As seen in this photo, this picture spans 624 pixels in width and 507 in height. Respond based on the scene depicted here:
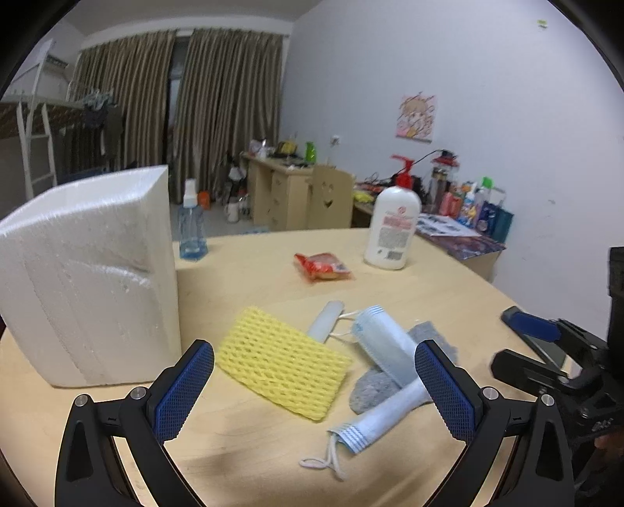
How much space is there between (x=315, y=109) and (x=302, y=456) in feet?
8.803

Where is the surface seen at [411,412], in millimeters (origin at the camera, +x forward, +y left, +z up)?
(178, -89, -128)

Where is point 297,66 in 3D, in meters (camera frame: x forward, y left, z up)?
(2.289, 0.205, 2.679)

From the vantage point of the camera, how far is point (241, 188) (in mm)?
2680

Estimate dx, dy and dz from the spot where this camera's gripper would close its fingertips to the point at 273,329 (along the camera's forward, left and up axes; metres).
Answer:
(0.079, 0.036, -0.017)

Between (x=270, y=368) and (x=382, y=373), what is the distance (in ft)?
0.327

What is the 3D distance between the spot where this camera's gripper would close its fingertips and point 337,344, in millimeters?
127

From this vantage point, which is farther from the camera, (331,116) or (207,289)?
(331,116)

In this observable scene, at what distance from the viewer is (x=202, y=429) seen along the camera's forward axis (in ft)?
0.465

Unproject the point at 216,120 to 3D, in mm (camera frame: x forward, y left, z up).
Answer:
(2632, 1335, 2075)

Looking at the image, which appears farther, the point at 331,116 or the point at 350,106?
the point at 331,116

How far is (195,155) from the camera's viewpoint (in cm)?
270.9

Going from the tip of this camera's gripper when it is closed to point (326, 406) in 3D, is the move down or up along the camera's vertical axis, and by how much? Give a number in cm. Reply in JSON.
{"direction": "down", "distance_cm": 6.8}

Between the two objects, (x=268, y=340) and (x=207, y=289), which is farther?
(x=207, y=289)

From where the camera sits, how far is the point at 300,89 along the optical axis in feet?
7.632

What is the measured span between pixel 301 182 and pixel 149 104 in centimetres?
269.6

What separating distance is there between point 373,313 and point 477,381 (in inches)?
6.34

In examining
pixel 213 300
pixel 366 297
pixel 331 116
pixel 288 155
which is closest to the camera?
pixel 213 300

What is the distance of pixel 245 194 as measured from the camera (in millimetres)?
2634

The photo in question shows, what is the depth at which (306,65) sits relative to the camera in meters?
2.106

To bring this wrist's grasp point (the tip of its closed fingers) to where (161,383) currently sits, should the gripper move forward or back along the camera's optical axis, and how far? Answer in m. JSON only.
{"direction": "back", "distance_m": 0.065}

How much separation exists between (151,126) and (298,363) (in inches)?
142.13

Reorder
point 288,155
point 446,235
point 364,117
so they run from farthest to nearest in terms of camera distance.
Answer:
point 288,155 → point 364,117 → point 446,235

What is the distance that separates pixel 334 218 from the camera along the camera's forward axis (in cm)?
101.8

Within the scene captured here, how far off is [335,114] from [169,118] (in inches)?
95.85

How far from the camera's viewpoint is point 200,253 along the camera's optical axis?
0.357 metres

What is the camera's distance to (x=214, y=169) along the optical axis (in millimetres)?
2936
